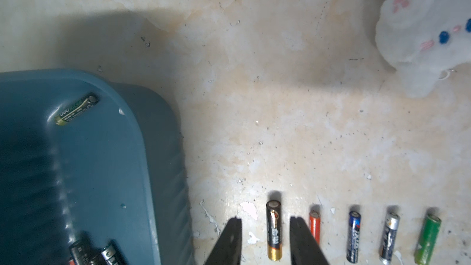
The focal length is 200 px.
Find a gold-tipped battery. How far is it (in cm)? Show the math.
Location: (273, 205)
Endpoints: (273, 200), (274, 260)
Apparent size = sqrt((274 - 273)^2 + (260 - 200)^2) = 60 px
Real size: about 5.2 cm
Depth = focal length * real size / apparent size = 200 * 5.2 / 60 = 17.3 cm
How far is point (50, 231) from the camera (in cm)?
19.8
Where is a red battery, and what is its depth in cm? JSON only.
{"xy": [315, 216], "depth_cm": 17.9}
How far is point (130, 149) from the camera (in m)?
0.195
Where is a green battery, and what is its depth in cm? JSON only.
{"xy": [432, 225], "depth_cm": 16.9}
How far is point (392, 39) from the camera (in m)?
0.137
